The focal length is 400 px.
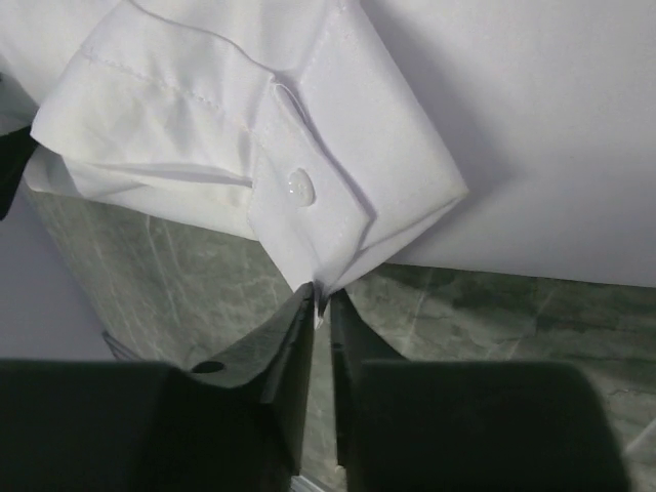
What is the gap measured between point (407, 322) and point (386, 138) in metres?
0.082

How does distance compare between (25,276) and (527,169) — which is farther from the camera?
(25,276)

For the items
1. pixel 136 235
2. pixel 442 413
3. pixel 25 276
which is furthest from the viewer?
pixel 25 276

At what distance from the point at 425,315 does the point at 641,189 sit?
82 mm

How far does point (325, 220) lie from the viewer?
0.127 m

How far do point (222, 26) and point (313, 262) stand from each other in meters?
0.081

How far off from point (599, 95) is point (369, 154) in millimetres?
54

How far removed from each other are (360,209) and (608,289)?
2.72 inches

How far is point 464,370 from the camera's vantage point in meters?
0.034

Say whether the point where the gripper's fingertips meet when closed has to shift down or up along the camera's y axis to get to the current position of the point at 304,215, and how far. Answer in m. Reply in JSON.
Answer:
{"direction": "up", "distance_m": 0.028}

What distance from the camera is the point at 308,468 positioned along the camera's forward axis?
1.055 feet

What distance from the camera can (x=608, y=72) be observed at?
82mm

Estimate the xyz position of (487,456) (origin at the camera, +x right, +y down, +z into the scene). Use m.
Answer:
(0.011, 0.016, 0.029)

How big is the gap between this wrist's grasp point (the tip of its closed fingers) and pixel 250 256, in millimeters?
78

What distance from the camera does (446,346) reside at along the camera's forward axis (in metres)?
0.153

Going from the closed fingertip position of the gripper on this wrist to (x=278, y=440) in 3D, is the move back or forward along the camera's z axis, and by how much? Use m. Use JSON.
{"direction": "back", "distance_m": 0.057}

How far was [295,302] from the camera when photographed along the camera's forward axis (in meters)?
0.125

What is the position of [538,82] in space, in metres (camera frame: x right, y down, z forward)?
(0.045, -0.035, 0.088)

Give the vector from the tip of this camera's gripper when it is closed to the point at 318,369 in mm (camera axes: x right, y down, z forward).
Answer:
(-5, 53, 79)

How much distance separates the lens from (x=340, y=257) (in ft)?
0.421

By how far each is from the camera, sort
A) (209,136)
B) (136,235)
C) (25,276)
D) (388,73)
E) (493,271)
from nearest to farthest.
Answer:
(388,73), (493,271), (209,136), (136,235), (25,276)

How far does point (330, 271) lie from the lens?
13.4 centimetres

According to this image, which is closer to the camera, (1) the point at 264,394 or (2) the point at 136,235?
(1) the point at 264,394

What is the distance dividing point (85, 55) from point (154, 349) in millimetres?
381

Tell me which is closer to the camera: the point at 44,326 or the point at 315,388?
the point at 315,388

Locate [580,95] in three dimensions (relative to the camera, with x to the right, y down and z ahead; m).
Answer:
(0.053, -0.032, 0.086)

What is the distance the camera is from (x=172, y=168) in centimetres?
16.8
